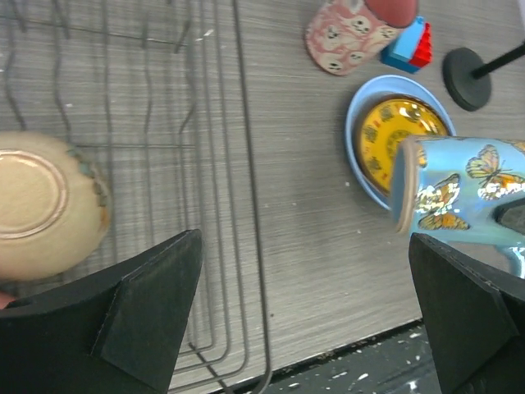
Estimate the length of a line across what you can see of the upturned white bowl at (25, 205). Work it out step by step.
True size ≈ 10.4 cm
Edge pixels: (37, 133), (37, 278)
Size in pixels = 278 − 133 = 145 px
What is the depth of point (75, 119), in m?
0.322
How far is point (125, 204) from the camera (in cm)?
33.1
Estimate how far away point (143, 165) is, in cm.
34.3
